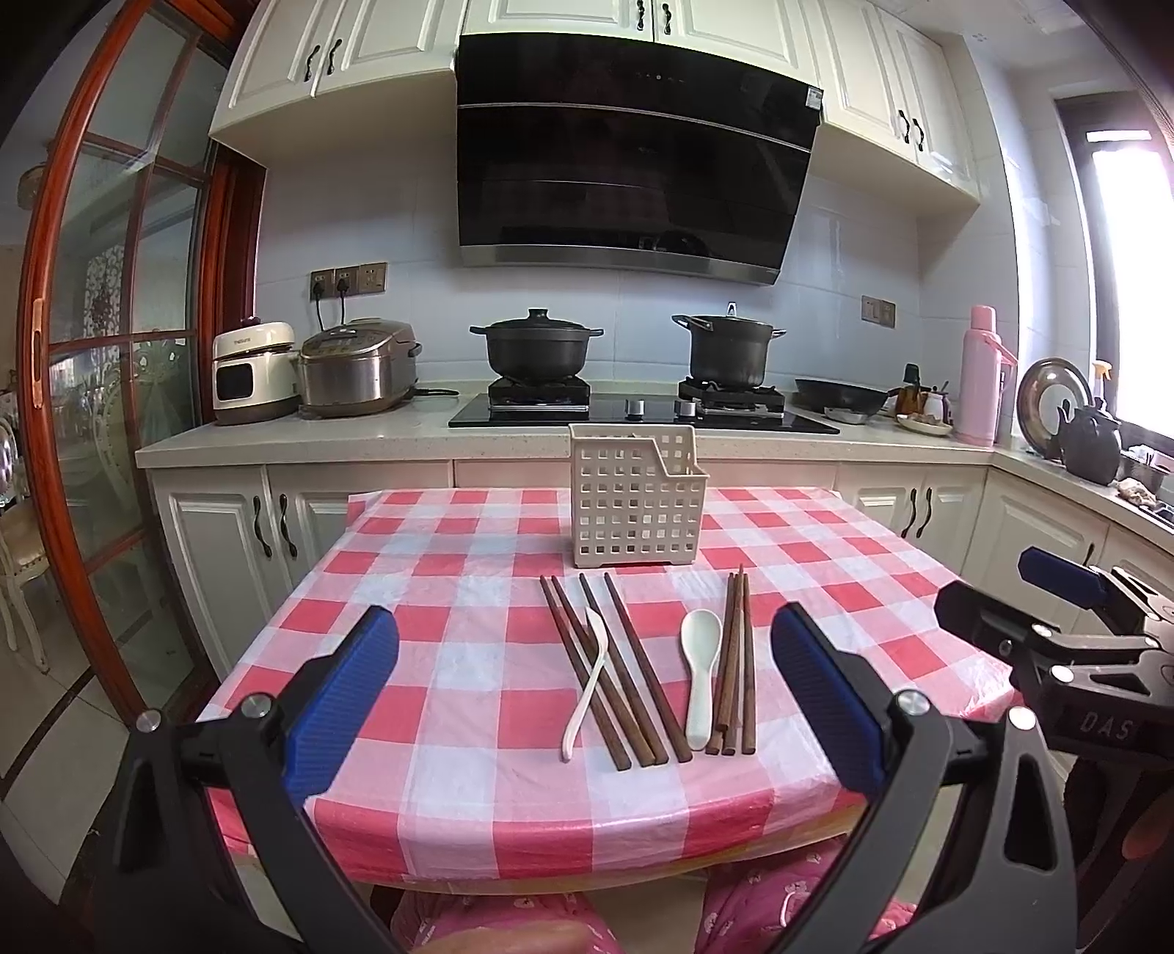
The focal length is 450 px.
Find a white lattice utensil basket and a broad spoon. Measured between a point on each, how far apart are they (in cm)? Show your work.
White lattice utensil basket: pixel (635, 496), depth ≈ 48.0 cm
Broad spoon: pixel (699, 672), depth ≈ 31.3 cm
Difference across the image ≈ 13.3 cm
Depth difference = 48.0 - 31.3 = 16.7 cm
Distance = √(difference across the image² + depth difference²) = √(13.3² + 16.7²) = 21.3 cm
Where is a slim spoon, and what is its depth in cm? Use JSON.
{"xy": [589, 688], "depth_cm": 30.4}
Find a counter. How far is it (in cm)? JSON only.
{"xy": [367, 434], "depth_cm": 73.4}
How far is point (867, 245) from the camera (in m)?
1.25
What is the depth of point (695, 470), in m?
0.51
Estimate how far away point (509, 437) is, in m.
0.72
